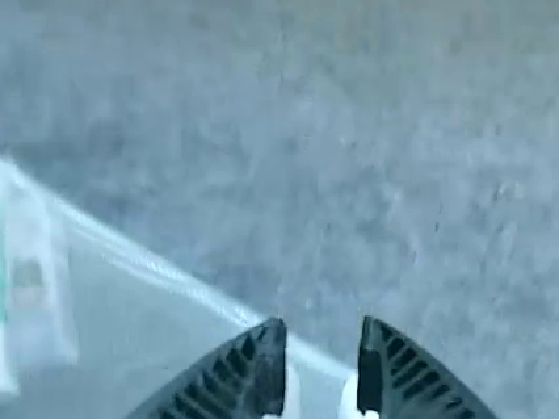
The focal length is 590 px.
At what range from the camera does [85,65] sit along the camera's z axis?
0.27 m

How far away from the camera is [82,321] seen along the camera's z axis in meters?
0.21

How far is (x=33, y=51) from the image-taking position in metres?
0.28

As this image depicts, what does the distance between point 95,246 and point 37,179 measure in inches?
1.59

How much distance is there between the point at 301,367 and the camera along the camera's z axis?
0.20 meters

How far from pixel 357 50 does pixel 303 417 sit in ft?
0.54

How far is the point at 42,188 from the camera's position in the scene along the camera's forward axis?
0.24 meters

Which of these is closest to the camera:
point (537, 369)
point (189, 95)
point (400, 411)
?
point (400, 411)

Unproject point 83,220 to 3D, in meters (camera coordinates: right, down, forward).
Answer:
(-0.074, 0.004, 0.232)

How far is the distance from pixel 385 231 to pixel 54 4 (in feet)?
0.64

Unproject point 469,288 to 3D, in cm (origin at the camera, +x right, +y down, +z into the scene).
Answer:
(6.9, 2.9, 20.9)

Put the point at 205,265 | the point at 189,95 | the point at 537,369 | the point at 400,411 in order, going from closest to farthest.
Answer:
the point at 400,411, the point at 537,369, the point at 205,265, the point at 189,95

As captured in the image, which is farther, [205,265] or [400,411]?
[205,265]

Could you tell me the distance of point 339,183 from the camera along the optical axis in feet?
0.77

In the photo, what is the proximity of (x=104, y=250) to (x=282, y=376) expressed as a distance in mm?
124

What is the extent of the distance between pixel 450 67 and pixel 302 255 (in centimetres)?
11.6

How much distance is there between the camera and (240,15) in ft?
0.94

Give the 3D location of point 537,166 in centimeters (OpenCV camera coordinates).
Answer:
(10.5, -1.8, 23.4)

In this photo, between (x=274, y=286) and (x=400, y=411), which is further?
(x=274, y=286)

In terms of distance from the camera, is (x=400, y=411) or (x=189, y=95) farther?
(x=189, y=95)

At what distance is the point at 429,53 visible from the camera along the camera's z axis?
0.881 feet

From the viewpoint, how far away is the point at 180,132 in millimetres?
250

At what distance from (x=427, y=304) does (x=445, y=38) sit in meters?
0.13
